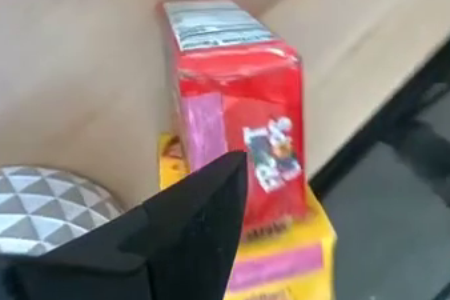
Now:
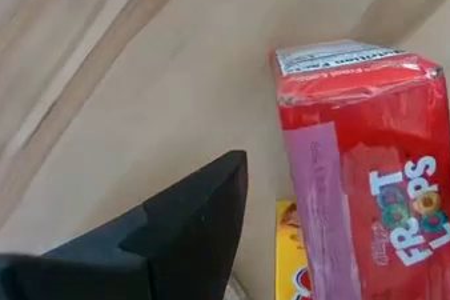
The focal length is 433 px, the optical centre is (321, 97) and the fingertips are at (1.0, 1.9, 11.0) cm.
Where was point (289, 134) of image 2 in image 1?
[185, 99]
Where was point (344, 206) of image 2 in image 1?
[224, 150]
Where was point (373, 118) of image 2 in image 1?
[248, 90]
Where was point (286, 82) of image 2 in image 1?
[183, 57]
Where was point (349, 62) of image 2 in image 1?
[233, 42]
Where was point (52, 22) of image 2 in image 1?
out of view
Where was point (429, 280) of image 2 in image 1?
[280, 200]
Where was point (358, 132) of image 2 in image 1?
[236, 100]
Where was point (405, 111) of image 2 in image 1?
[271, 85]
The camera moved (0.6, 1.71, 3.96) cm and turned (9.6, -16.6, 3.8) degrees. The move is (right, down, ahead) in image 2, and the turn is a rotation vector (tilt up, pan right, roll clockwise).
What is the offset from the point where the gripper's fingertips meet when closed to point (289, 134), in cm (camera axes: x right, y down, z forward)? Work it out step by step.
Match in image 1: (185, 99)
Lens distortion: small
Without the rotation = (185, 99) rotated by (-9.6, 16.6, -3.8) degrees = (317, 176)
Disparity in y = 176 - 134 = 42 px
Pixels from centre = 176 - 97 = 79 px
Depth = (focal length * move down - pixels from centre * move ahead) / disparity = (433 * 1.71 - 79 * 3.96) / 42 = (740.43 - 312.84) / 42 = 427.59 / 42 = 10.2 cm
Right of the camera = (x - centre x) * depth / focal length = (289 - 321) * 10.2 / 433 = -0.8 cm
Down from the camera = (y - centre y) * depth / focal length = (134 - 97) * 10.2 / 433 = 0.9 cm
Offset = (right, down, depth) - fingertips = (-0.8, 0.9, 10.2) - (1.0, 1.9, 11.0) = (-1.8, -1.0, -0.8) cm
Between the fingers? maybe
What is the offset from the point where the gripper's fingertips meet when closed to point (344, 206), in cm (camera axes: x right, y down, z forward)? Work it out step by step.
Match in image 1: (224, 150)
Lens distortion: small
Without the rotation = (224, 150) rotated by (-9.6, 16.6, -3.8) degrees = (356, 227)
Disparity in y = 227 - 206 = 21 px
Pixels from centre = 227 - 97 = 130 px
Depth = (focal length * move down - pixels from centre * move ahead) / disparity = (433 * 1.71 - 130 * 3.96) / 21 = (740.43 - 514.8) / 21 = 225.63 / 21 = 10.7 cm
Right of the camera = (x - centre x) * depth / focal length = (344 - 321) * 10.7 / 433 = 0.6 cm
Down from the camera = (y - centre y) * depth / focal length = (206 - 97) * 10.7 / 433 = 2.7 cm
Offset = (right, down, depth) - fingertips = (0.6, 2.7, 10.7) - (1.0, 1.9, 11.0) = (-0.4, 0.8, -0.3) cm
Between the fingers? yes
